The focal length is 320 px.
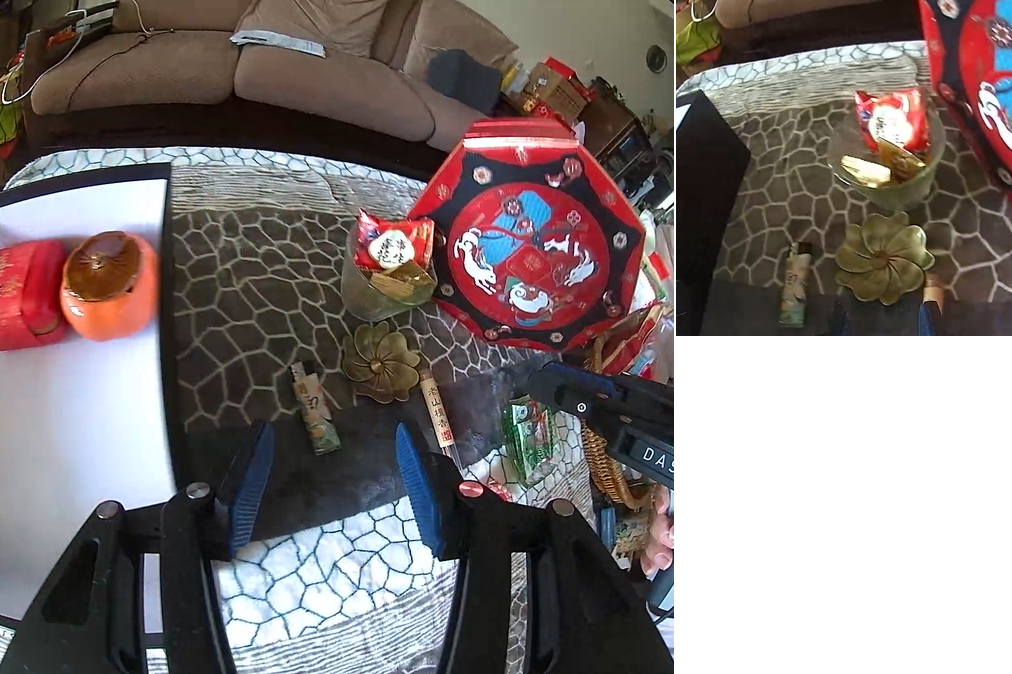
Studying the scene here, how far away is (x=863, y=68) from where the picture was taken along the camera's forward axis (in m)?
0.455

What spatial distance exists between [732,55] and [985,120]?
4.257 ft

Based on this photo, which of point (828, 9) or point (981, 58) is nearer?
point (981, 58)

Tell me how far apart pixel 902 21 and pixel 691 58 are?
2.935ft

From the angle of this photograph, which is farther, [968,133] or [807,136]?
[807,136]

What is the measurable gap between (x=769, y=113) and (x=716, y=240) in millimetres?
198

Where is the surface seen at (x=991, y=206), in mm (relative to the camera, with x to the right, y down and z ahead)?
(136, 32, 278)

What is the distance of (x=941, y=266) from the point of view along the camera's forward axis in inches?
10.24

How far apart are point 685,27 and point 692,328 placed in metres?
1.257

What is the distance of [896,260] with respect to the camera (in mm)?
269

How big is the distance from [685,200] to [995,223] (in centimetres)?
29.7

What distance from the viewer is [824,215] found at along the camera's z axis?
327 millimetres

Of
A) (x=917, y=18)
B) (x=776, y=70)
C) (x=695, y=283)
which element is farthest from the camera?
(x=917, y=18)

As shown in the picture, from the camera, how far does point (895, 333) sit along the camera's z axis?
0.780 feet

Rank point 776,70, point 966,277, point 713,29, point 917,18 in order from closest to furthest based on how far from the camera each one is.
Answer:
point 966,277 < point 776,70 < point 917,18 < point 713,29

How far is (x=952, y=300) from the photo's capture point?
24.0cm

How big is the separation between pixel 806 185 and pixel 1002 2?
10.60 inches

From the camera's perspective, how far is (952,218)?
28.4 centimetres

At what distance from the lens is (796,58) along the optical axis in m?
0.524

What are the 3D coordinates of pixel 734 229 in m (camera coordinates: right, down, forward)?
(-0.127, 0.065, 0.354)

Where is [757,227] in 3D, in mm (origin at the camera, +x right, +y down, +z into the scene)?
(-97, 62, 346)

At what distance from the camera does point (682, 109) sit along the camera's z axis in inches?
13.59

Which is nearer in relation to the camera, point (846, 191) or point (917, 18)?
point (846, 191)
